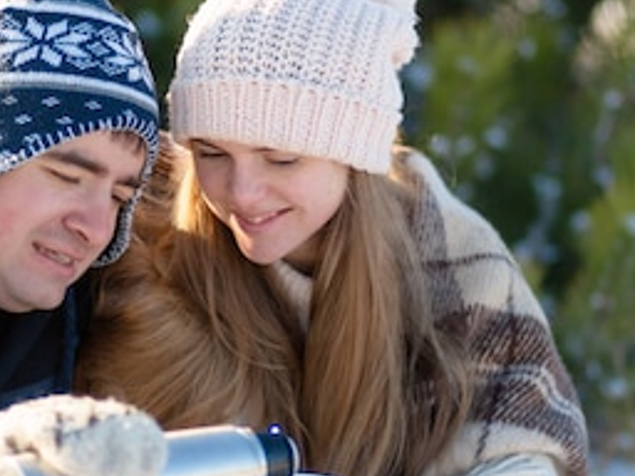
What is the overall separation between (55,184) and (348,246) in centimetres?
50

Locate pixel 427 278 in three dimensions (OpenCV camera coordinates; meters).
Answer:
(0.16, 0.06, 2.51)

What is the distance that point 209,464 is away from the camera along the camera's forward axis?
175cm

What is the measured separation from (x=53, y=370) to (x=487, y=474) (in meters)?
0.61

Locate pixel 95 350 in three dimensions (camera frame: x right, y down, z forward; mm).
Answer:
(-304, 155, 2352)

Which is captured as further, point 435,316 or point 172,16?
point 172,16

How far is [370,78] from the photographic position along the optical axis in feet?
7.70

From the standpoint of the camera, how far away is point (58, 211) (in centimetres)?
207

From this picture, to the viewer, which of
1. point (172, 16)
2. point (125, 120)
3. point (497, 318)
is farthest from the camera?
point (172, 16)

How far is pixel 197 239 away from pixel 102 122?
0.38 m

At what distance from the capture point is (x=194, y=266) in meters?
2.40

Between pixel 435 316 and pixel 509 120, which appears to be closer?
pixel 435 316

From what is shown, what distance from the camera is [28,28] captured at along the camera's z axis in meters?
2.08

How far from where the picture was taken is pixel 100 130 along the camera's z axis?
207 cm

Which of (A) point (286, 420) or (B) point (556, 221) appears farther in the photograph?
(B) point (556, 221)

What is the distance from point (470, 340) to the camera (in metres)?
2.48

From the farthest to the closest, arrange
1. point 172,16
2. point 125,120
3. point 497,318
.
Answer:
point 172,16
point 497,318
point 125,120

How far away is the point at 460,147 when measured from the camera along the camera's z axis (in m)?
3.91

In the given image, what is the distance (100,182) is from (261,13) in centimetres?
37

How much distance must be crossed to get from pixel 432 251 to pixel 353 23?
380 millimetres

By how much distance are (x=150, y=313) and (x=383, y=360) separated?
33cm

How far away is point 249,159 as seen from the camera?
2320 mm

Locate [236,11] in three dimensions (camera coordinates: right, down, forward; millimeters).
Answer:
(-109, -307, 2334)
